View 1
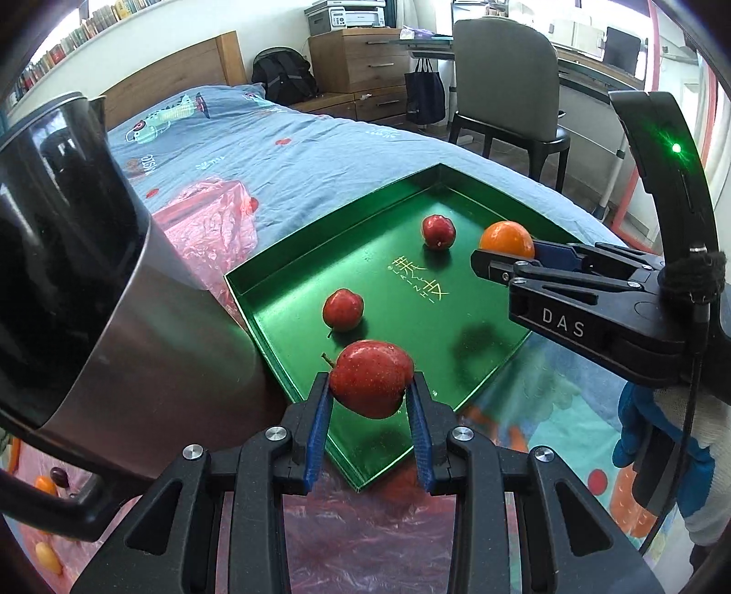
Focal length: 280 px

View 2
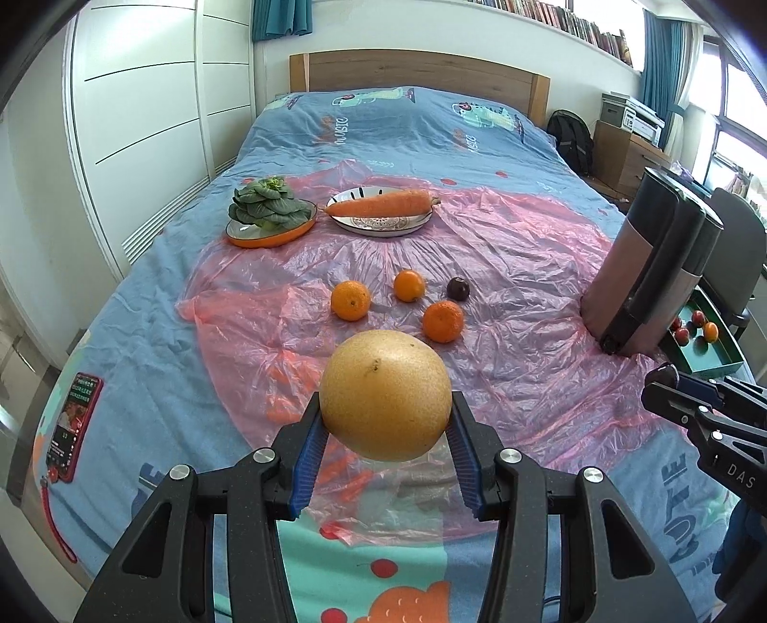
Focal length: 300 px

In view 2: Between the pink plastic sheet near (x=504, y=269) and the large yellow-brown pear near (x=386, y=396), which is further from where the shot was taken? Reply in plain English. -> Between the large yellow-brown pear near (x=386, y=396) and the pink plastic sheet near (x=504, y=269), the more distant from the lens is the pink plastic sheet.
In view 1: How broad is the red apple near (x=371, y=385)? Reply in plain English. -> The red apple near (x=371, y=385) has a width of 3.0 cm.
